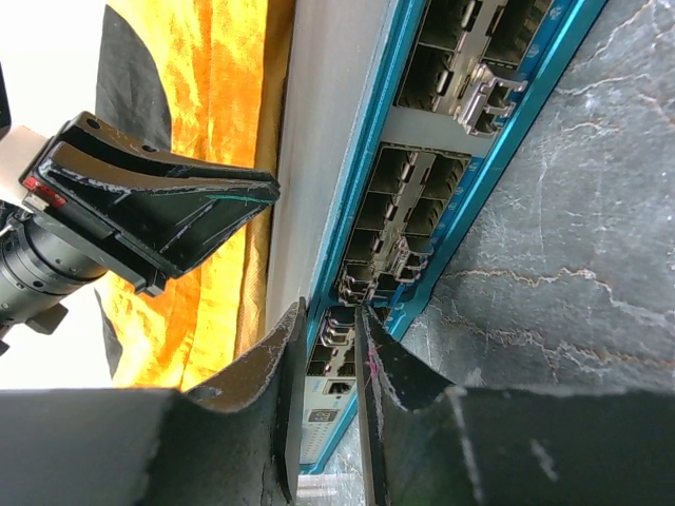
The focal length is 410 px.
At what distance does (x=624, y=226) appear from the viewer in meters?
0.075

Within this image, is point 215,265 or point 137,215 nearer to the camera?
point 137,215

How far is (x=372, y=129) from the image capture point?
0.327ft

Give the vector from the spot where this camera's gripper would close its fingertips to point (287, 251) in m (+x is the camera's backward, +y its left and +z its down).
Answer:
(-0.125, 0.030, -0.022)

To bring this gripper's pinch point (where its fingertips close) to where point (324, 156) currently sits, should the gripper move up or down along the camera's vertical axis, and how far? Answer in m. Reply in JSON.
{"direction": "up", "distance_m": 0.061}

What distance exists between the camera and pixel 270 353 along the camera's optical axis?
0.096 m

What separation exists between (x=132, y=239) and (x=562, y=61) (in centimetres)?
23.0

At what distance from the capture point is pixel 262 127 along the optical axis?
0.361 meters

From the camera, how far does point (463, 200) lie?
0.120m

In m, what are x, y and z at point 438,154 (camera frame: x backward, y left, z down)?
(-0.108, -0.027, -0.026)

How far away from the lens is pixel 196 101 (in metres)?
0.341

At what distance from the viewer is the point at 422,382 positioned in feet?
0.259

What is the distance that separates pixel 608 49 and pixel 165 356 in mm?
443

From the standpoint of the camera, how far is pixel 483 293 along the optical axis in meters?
0.118

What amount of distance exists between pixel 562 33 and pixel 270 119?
30.5cm

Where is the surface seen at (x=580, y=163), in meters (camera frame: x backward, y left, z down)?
(-0.087, -0.052, -0.019)

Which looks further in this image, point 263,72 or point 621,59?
point 263,72

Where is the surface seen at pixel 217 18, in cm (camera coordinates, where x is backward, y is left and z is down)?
(-31.6, 9.1, -18.2)

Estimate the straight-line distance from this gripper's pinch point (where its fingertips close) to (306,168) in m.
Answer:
0.093

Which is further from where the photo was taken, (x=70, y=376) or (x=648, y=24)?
(x=70, y=376)

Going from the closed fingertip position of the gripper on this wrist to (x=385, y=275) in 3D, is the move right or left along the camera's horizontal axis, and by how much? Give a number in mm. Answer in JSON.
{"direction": "right", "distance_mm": 19}

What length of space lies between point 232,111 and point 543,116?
0.969 ft

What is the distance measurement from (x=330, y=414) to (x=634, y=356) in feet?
0.575

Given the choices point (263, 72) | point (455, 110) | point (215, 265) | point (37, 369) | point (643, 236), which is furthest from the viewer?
point (37, 369)

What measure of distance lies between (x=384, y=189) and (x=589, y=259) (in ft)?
0.176

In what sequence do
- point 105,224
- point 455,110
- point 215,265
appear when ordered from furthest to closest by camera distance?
point 215,265, point 105,224, point 455,110

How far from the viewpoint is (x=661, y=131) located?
0.228 ft
